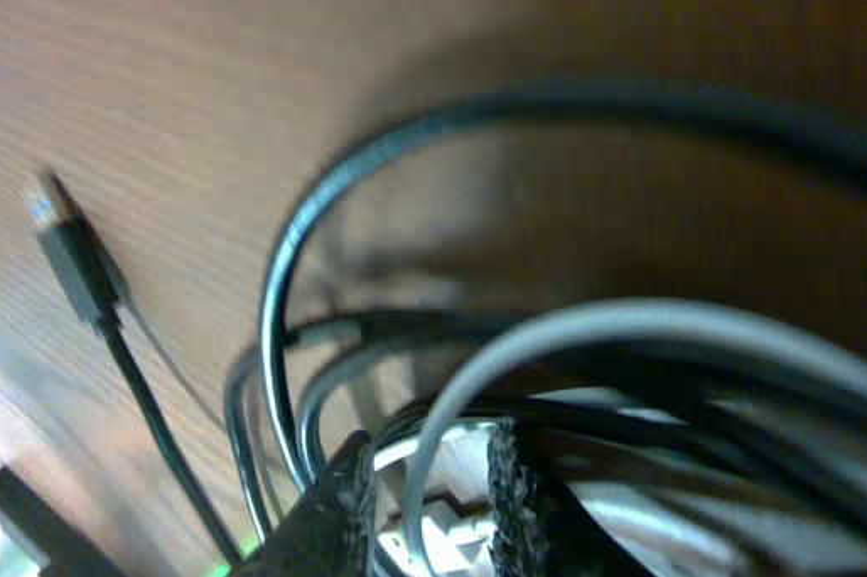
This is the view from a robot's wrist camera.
Estimate the actual length of the connector at (70, 245). (Unit: m)
=> About 0.046 m.
